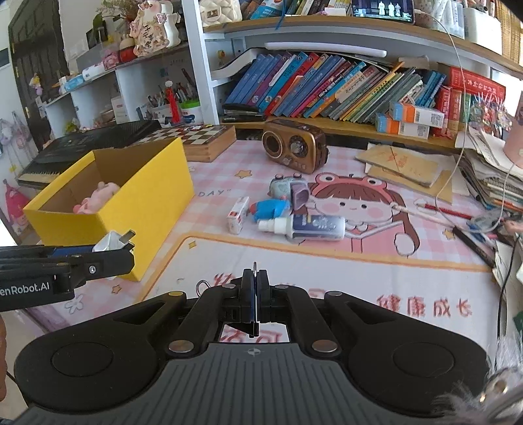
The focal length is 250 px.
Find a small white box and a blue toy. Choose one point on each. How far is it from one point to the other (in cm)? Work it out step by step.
Small white box: at (238, 214), depth ~ 34.2 cm
Blue toy: at (270, 209), depth ~ 35.0 cm
Difference in the image plane ~ 4.6 cm
Depth difference = 35.0 - 34.2 = 0.8 cm
Straight-line distance = sqrt(difference in the image plane**2 + depth difference**2) = sqrt(4.6**2 + 0.8**2) = 4.7 cm
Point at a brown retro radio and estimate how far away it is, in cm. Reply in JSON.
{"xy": [294, 148], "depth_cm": 44.1}
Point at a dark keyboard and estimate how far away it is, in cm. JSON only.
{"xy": [82, 144], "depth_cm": 76.9}
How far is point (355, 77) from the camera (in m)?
0.512
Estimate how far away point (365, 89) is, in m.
0.525
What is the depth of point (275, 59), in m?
0.561
